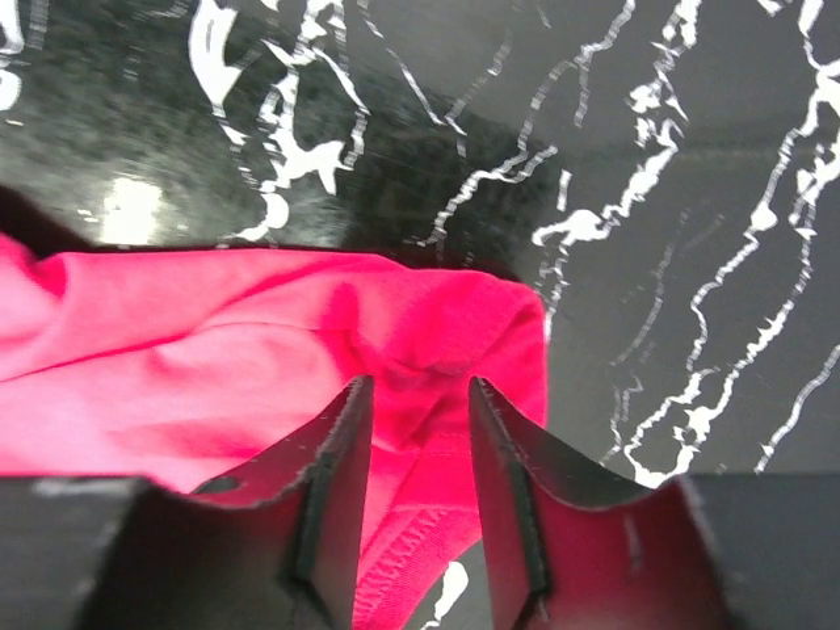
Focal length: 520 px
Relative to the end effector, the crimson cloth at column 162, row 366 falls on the left.
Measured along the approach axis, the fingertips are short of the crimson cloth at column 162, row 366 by 5 millimeters.
